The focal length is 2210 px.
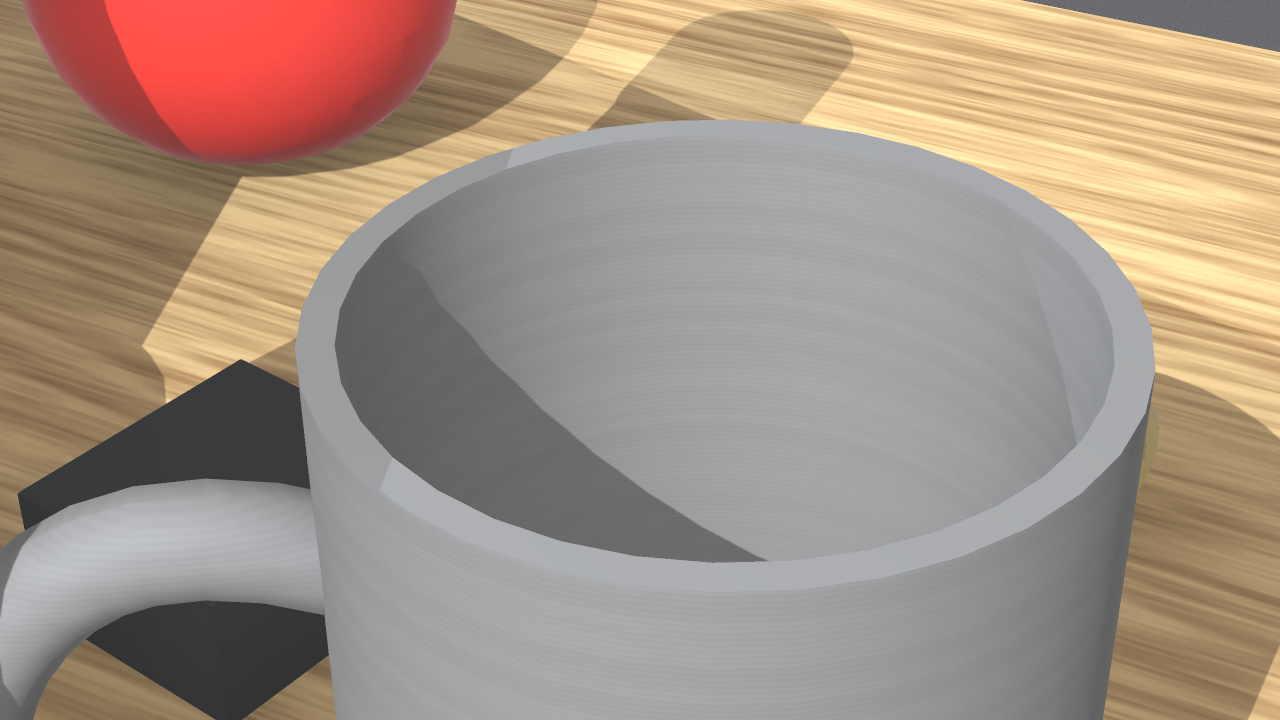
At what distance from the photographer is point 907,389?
0.668 feet

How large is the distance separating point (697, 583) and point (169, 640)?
0.495 ft

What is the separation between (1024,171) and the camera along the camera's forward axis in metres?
0.401

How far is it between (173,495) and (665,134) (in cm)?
5.4

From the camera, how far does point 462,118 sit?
41.9 centimetres

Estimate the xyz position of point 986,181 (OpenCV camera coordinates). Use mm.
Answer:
(30, -15, 189)

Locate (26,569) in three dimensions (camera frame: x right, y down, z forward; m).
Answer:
(-0.048, 0.016, 0.173)

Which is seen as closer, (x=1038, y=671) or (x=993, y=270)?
(x=1038, y=671)

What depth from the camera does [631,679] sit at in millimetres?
149

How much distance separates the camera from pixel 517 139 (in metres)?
0.412

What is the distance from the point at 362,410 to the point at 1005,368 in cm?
5.6

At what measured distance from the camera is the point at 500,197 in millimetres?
192

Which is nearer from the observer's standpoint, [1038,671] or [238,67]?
[1038,671]

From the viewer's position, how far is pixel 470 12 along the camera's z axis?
18.03 inches

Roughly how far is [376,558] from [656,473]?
0.204 ft

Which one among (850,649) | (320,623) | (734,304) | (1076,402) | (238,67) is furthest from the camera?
(238,67)

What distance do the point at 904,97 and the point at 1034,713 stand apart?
27.5 centimetres

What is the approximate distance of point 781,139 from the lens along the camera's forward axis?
19.5 centimetres

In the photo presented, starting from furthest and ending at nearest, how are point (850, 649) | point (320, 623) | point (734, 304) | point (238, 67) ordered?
point (238, 67) > point (320, 623) > point (734, 304) > point (850, 649)

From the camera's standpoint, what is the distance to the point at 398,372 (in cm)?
18.9

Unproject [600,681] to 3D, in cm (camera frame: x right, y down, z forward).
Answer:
(-0.3, 2.2, 15.0)

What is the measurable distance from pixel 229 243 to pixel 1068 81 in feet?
0.544

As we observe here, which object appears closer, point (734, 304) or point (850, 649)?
point (850, 649)
